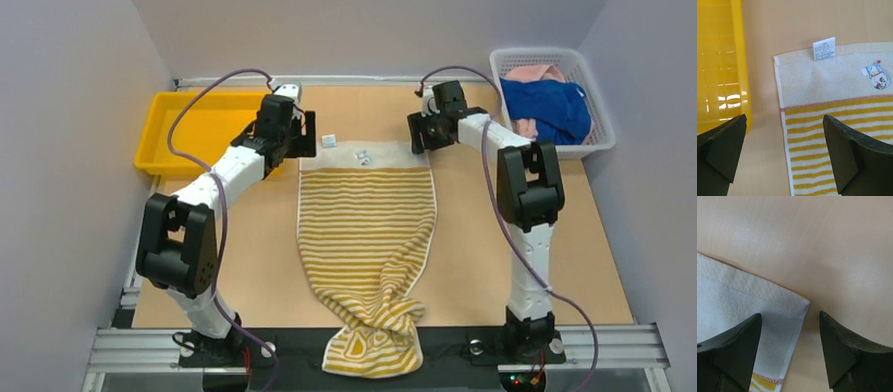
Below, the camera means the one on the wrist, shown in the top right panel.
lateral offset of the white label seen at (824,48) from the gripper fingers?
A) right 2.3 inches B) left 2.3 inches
A

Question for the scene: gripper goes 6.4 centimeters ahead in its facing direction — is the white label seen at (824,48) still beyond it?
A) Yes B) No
A

